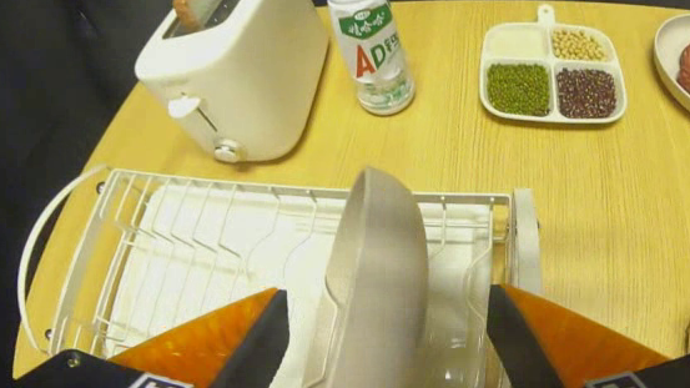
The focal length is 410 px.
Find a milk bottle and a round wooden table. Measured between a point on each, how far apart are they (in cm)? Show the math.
Milk bottle: at (367, 31), depth ≈ 33.6 cm
Round wooden table: at (685, 206), depth ≈ 29.6 cm
Offset in the image plane ≈ 33.3 cm
Depth offset = 33.6 − 29.6 = 4.0 cm
Straight-line distance = √(offset in the image plane² + depth offset²) = √(33.3² + 4.0²) = 33.5 cm
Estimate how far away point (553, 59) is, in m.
0.422
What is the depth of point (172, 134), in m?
0.482
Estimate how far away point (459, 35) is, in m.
0.497
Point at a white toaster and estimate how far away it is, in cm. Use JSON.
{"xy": [236, 56], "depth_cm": 31.3}
